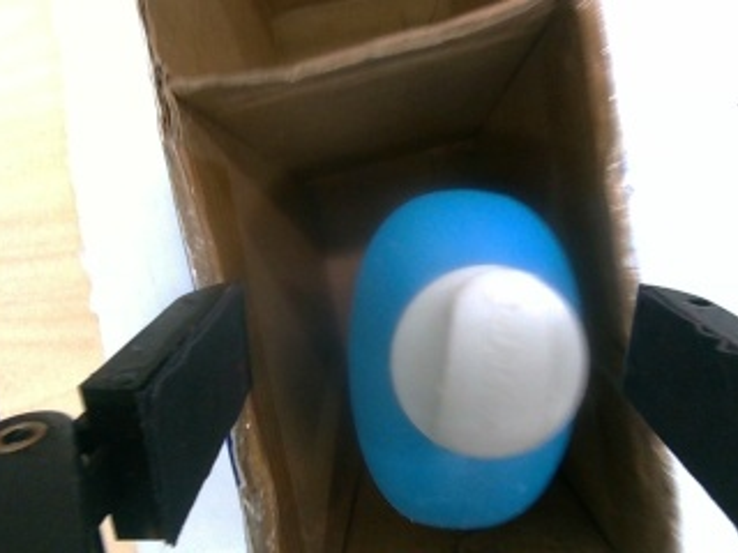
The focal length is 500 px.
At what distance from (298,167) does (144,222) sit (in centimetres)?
11.9

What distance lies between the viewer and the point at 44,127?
30.8 cm

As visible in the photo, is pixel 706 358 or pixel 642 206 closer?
pixel 706 358

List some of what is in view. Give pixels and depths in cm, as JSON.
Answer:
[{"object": "blue-and-white bottle", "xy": [469, 355], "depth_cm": 9.8}]

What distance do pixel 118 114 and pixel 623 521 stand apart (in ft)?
1.026

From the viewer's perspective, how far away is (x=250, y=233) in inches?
5.97

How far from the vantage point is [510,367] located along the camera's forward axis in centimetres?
9.7

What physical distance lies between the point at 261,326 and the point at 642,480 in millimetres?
104

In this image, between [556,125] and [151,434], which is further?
[556,125]

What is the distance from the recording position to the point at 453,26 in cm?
11.1

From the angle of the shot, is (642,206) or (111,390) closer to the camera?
(111,390)

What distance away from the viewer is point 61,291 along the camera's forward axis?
12.27 inches

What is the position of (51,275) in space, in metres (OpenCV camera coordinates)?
(-0.193, -0.001, 0.312)

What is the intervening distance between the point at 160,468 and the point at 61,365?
297 mm

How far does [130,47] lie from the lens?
0.961ft

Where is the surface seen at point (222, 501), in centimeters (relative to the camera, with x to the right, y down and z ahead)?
(-8.6, 13.2, 29.6)

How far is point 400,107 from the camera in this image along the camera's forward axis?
0.531 feet

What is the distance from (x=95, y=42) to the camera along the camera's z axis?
0.295 meters
